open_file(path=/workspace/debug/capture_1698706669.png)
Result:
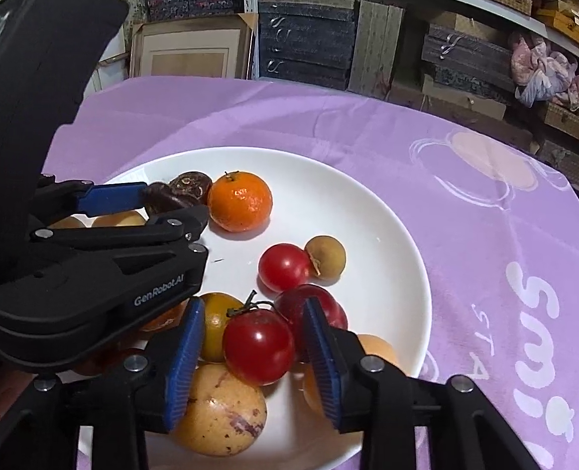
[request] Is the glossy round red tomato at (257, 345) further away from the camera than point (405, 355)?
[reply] No
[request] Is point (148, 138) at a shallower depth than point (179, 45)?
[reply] Yes
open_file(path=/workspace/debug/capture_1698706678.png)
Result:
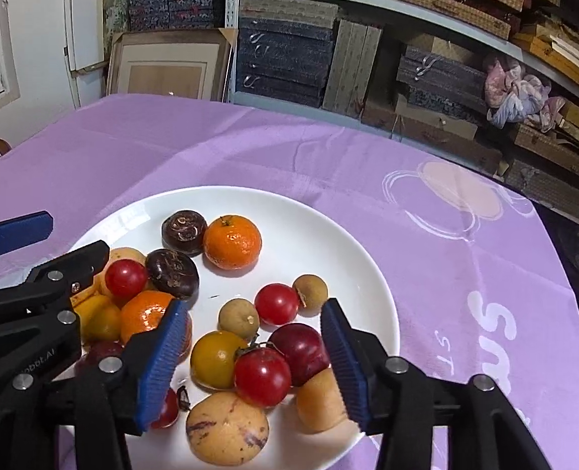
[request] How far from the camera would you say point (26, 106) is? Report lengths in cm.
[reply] It's 87.0 cm away.
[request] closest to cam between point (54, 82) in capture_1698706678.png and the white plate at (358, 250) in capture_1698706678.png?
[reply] the white plate at (358, 250) in capture_1698706678.png
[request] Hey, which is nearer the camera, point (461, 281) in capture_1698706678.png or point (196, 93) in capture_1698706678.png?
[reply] Pretty sure it's point (461, 281) in capture_1698706678.png.
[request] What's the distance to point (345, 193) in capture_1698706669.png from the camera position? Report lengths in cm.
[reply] That's 23.7 cm.
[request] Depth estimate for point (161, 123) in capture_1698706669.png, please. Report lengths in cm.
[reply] It's about 39.1 cm away.
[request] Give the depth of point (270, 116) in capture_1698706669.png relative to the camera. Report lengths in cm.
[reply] 40.5 cm.
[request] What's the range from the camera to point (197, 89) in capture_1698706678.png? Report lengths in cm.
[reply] Roughly 114.3 cm from the viewpoint.
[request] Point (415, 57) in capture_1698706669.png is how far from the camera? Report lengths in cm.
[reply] It's 102.6 cm away.
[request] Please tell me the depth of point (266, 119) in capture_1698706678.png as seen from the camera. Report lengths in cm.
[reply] Point (266, 119) in capture_1698706678.png sits about 51.5 cm away.
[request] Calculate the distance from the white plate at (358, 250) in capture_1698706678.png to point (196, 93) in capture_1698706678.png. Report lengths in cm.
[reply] I get 117.0 cm.
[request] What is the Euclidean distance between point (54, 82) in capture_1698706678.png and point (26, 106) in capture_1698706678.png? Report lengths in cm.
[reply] About 17.9 cm, straight-line.
